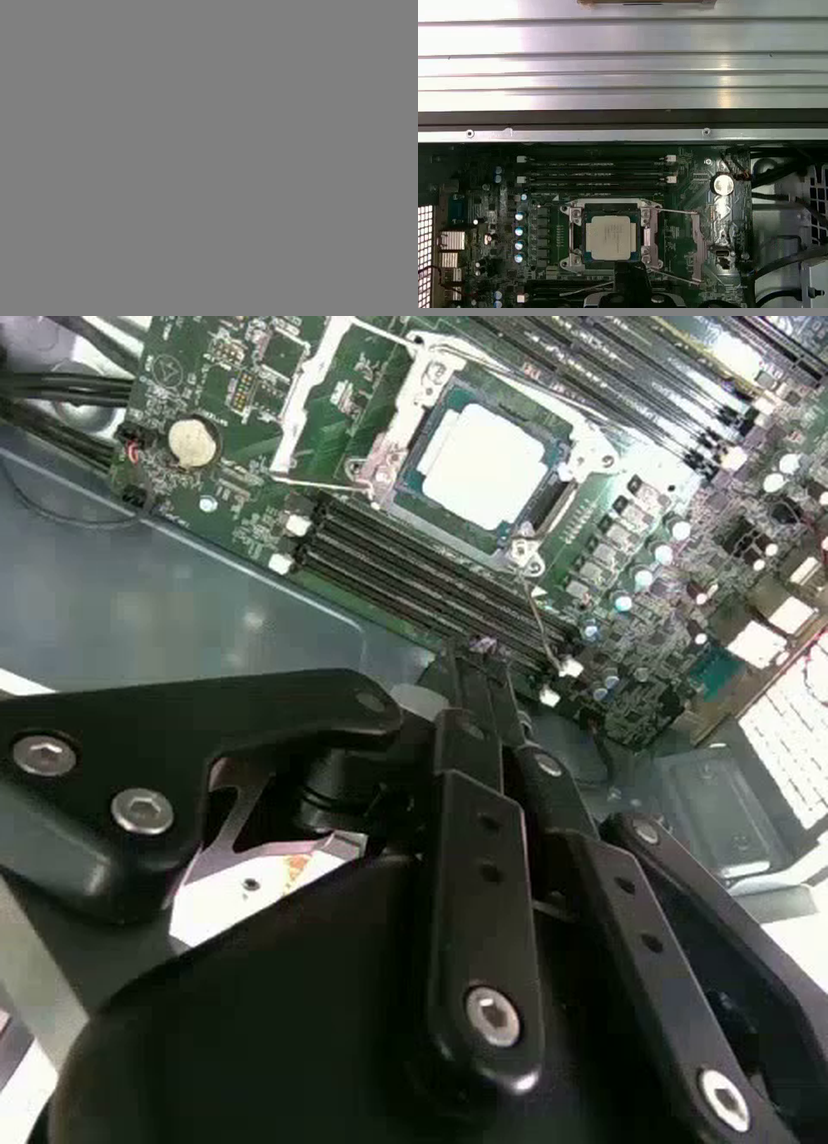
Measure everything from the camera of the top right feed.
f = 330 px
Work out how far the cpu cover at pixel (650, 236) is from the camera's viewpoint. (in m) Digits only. 0.337
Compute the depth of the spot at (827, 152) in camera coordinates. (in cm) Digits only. 31.9
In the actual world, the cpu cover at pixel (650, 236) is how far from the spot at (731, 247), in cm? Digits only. 8.3
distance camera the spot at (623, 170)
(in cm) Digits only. 34.2
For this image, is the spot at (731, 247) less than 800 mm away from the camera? yep
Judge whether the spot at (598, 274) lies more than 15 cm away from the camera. yep
